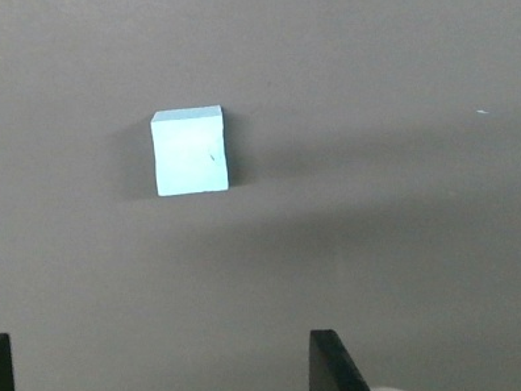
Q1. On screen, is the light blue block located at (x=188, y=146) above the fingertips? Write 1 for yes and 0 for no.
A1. 1

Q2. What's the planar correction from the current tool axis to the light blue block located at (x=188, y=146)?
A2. right 0.5 centimetres / up 6.0 centimetres

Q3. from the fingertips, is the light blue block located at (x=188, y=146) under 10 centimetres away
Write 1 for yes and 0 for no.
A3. 0

